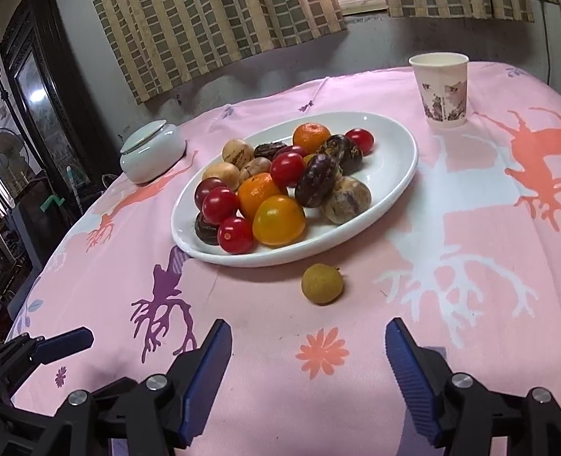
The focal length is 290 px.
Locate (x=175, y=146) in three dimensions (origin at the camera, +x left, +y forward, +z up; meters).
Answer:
(0.201, 0.516, 0.155)

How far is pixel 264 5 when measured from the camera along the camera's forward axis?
71.1 centimetres

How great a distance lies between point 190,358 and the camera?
91mm

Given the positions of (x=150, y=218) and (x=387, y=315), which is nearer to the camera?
(x=387, y=315)

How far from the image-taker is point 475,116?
11.26 inches

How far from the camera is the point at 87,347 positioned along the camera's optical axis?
0.621 ft

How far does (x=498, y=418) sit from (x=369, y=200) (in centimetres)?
17.5

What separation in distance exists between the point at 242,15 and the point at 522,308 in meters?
0.991

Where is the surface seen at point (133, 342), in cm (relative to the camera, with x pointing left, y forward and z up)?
(13.8, 22.8, -10.1)

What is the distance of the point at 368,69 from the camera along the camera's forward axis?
886 millimetres

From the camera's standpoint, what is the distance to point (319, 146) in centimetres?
30.9

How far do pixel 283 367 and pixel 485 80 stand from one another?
0.505m

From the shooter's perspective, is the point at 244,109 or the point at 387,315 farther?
the point at 244,109

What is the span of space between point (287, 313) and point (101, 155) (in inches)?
60.81

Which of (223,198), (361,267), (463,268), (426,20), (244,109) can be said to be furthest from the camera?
(426,20)

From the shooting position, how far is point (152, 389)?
7.2 centimetres

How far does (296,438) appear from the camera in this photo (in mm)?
128
